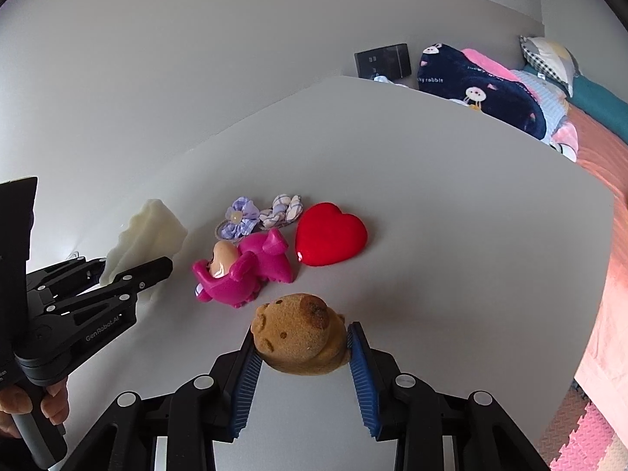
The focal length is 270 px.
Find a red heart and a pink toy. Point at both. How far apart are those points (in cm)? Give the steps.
Red heart: at (330, 235), depth ≈ 16.3 cm
Pink toy: at (236, 272), depth ≈ 14.9 cm
Gap in the image plane ≈ 5.9 cm
Depth gap = 16.3 − 14.9 = 1.4 cm
Distance = √(gap in the image plane² + depth gap²) = √(5.9² + 1.4²) = 6.1 cm
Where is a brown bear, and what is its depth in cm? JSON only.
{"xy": [299, 334], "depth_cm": 9.0}
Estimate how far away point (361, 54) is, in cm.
39.2
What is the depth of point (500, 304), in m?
0.129
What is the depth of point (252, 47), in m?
0.299
